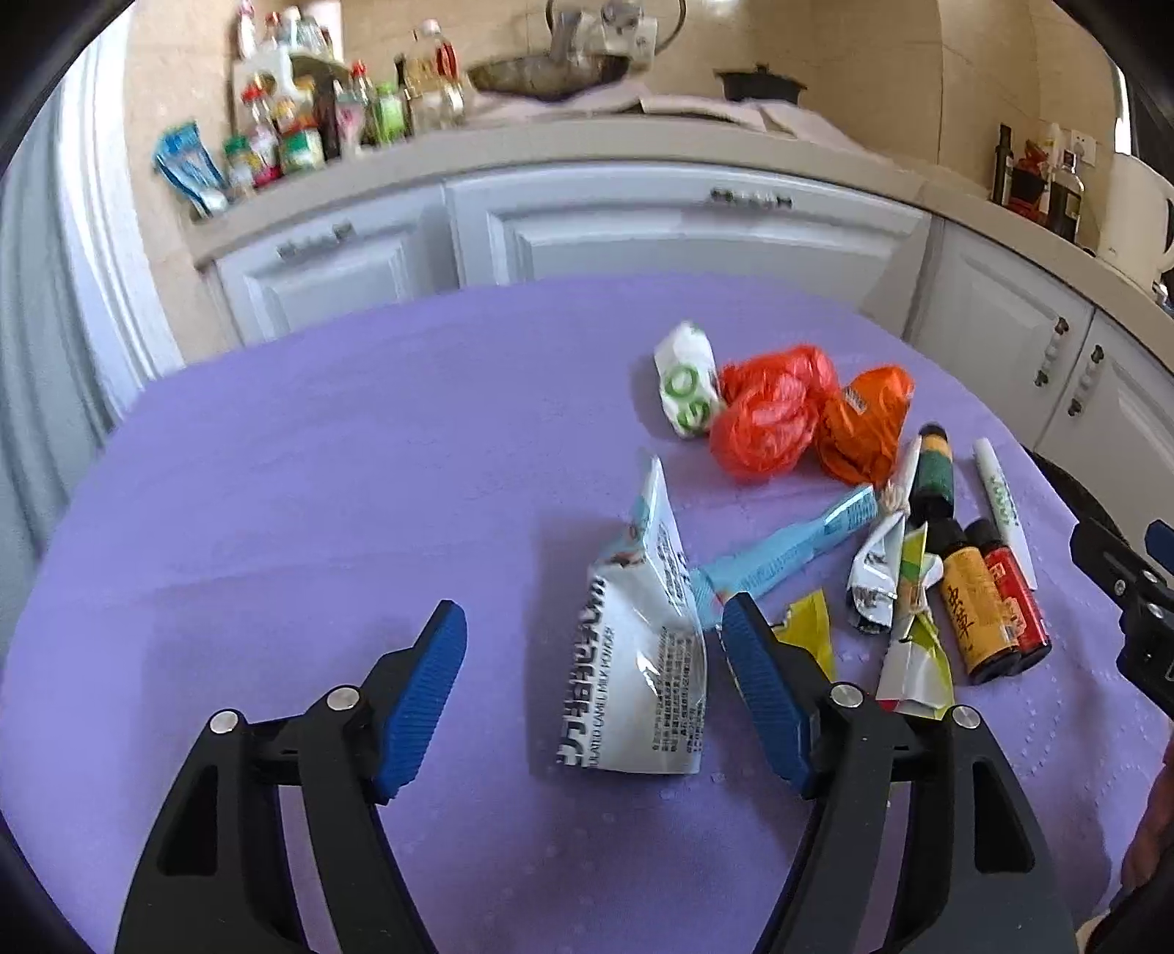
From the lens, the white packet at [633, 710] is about 10.7cm away.
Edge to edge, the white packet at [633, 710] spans 3.3cm.
